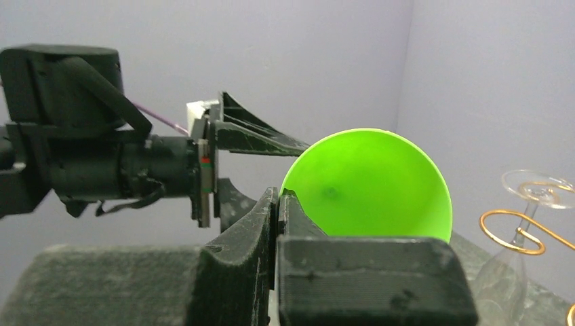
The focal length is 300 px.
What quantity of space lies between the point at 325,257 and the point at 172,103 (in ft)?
1.91

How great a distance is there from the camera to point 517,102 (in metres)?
0.60

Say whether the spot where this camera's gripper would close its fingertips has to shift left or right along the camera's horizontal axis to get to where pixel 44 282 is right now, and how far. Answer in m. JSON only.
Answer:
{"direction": "left", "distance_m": 0.021}

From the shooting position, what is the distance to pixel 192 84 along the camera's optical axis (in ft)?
1.83

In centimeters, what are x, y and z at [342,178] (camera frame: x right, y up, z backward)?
(2.8, -0.9, -16.6)

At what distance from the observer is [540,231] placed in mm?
600

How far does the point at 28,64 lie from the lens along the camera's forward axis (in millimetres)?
191

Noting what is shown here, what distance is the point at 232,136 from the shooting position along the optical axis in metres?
0.21

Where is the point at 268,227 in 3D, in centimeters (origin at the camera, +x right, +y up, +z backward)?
(-0.8, -2.1, -9.4)

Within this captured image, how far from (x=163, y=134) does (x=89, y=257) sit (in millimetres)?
581

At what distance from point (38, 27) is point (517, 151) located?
0.88m

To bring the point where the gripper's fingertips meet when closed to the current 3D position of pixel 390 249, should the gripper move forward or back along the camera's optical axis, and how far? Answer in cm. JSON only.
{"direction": "back", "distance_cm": 11.6}

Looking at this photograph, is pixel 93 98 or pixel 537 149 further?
pixel 537 149

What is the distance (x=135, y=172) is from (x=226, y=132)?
0.09 meters

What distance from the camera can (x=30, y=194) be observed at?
213 mm

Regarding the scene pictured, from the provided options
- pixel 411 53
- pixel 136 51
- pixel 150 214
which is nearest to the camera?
pixel 136 51

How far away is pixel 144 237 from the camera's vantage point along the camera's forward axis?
2.054 feet

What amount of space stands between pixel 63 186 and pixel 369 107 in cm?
71.9

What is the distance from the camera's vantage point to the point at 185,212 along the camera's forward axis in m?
0.65

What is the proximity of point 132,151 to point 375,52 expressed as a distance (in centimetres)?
67.2

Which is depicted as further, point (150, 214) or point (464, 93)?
point (464, 93)

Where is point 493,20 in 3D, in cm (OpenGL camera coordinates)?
(41.9, 29.3, -60.6)

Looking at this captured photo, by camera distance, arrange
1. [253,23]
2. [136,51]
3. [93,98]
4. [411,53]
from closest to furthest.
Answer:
[93,98] < [136,51] < [253,23] < [411,53]

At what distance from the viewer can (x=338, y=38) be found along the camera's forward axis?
678 millimetres

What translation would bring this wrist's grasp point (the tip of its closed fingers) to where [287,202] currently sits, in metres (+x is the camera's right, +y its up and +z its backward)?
(0.004, 0.002, 0.028)

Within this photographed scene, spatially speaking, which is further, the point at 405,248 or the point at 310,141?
the point at 310,141

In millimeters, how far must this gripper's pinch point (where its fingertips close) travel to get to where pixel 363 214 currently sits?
53
